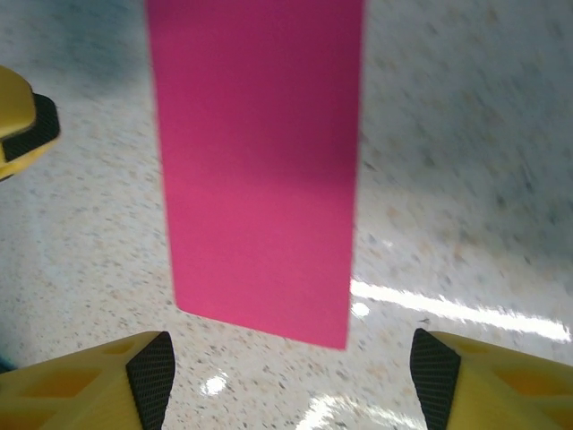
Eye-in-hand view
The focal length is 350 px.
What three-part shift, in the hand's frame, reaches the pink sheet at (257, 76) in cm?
Relative to the gripper's fingertips, the pink sheet at (257, 76) is positioned 1.4 cm to the left, 6.1 cm up and 8.7 cm forward.
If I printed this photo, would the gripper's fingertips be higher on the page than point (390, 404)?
Yes.
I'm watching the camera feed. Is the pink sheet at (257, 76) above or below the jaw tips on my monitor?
In the shot, the pink sheet at (257, 76) is above the jaw tips.
